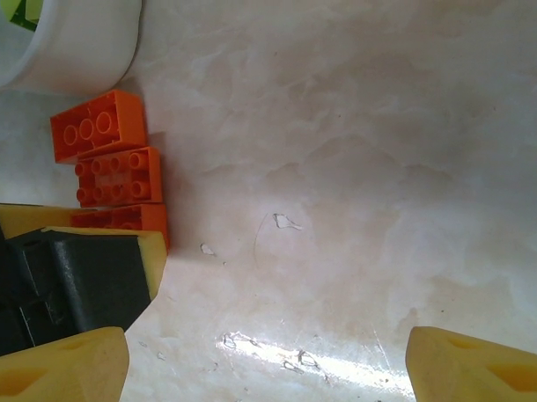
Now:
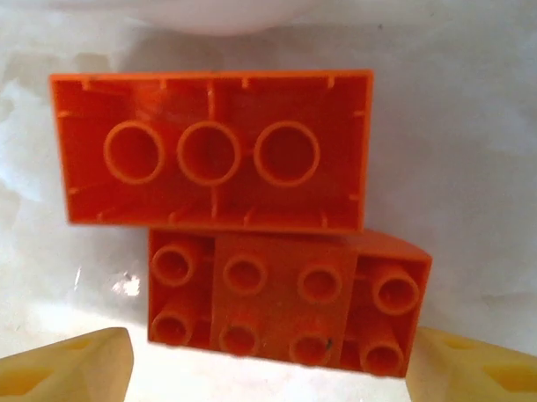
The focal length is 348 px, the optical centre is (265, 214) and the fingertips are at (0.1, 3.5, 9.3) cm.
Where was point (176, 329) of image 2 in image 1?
[82, 193]
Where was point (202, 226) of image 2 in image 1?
[85, 152]
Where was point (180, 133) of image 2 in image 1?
[80, 125]
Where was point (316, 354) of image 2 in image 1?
[118, 192]
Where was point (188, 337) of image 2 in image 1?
[86, 196]
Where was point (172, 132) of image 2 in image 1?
[78, 125]
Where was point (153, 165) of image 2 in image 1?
[75, 137]
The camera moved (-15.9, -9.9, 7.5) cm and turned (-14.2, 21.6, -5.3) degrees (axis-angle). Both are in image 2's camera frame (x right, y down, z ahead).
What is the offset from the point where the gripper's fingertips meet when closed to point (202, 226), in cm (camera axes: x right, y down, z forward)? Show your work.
Match in image 1: (85, 152)
Lens distortion: small
Corrected for the turn = (85, 152) rotated by (14.2, -21.6, 5.3) degrees = (-157, -21)
Shift in x = -157 - 202 = -359 px
Pixels from centre = -157 - 265 = -422 px
Depth = (focal length · move right - pixels from centre · move ahead) / shift = (348 · (-15.9) - (-422) · 7.5) / (-359) = (-5533.2 - (-3165)) / (-359) = -2368.2 / (-359) = 6.6 cm
Right of the camera = (x - centre x) · depth / focal length = (202 - 265) · 6.6 / 348 = -1.2 cm
Down from the camera = (y - centre y) · depth / focal length = (226 - 214) · 6.6 / 348 = 0.2 cm
From the fingertips = (right, down, depth) - fingertips = (-1.2, 0.2, 6.6) - (0.1, 3.5, 9.3) = (-1.3, -3.3, -2.7) cm
Between the fingers? no
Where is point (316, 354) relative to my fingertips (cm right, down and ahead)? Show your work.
Match in image 1: (118, 192)
Lens distortion: small
Corrected for the turn = (118, 192) rotated by (14.2, -21.6, 5.3) degrees = (-87, 53)
Shift in x = -87 - 316 = -403 px
Pixels from centre = -87 - 265 = -352 px
Depth = (focal length · move right - pixels from centre · move ahead) / shift = (348 · (-15.9) - (-352) · 7.5) / (-403) = (-5533.2 - (-2640)) / (-403) = -2893.2 / (-403) = 7.2 cm
Right of the camera = (x - centre x) · depth / focal length = (316 - 265) · 7.2 / 348 = 1.1 cm
Down from the camera = (y - centre y) · depth / focal length = (354 - 214) · 7.2 / 348 = 2.9 cm
From the fingertips = (right, down, depth) - fingertips = (1.1, 2.9, 7.2) - (0.1, 3.5, 9.3) = (1.0, -0.6, -2.1) cm
Between the fingers? maybe
